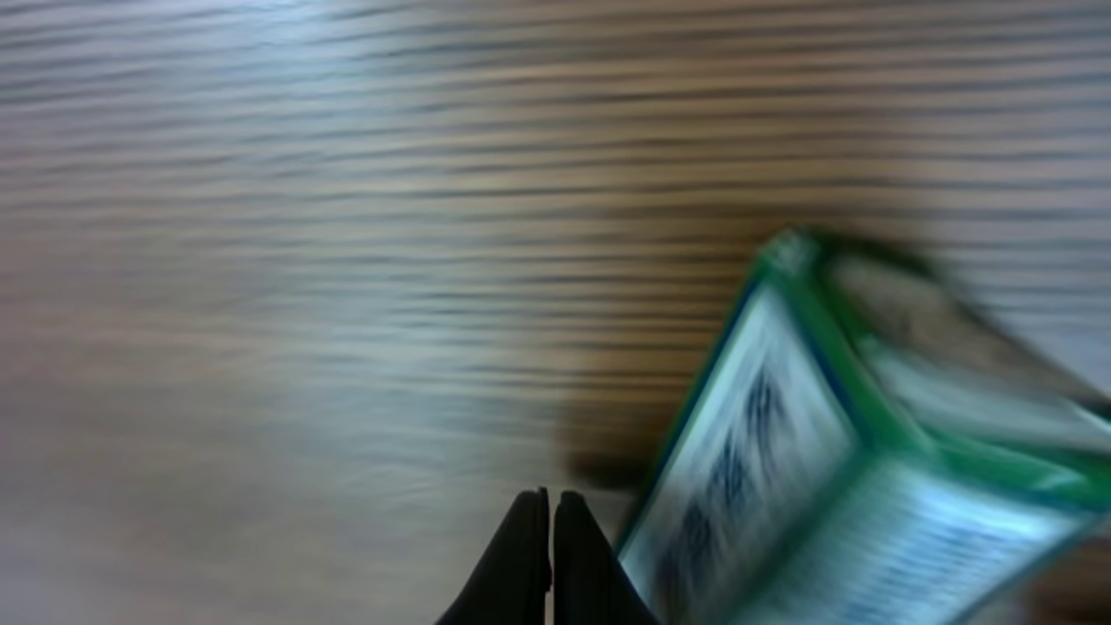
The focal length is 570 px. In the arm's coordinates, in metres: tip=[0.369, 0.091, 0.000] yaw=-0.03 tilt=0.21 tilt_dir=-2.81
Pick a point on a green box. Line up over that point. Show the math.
Green box: pixel (808, 460)
Spot straight below the gripper: (562, 466)
Gap right in the picture ≈ 0.034 m
Gap up in the picture ≈ 0.028 m
Picture right, in the arm's axes = (cos(yaw), sin(yaw)) = (cos(-0.03), sin(-0.03)) = (1.000, -0.030)
Picture up, in the arm's axes = (-sin(yaw), cos(yaw)) = (0.030, 1.000)
Move = gap right * picture right + gap up * picture up = 0.034 * (1.000, -0.030) + 0.028 * (0.030, 1.000) = (0.035, 0.027) m
Goal = tip + move = (0.369, 0.091) + (0.035, 0.027) = (0.404, 0.118) m
Length of the move = sqrt(0.035^2 + 0.027^2) = 0.044 m
Lined up to begin with (within 0.02 m)? 0.044 >= 0.02, so no
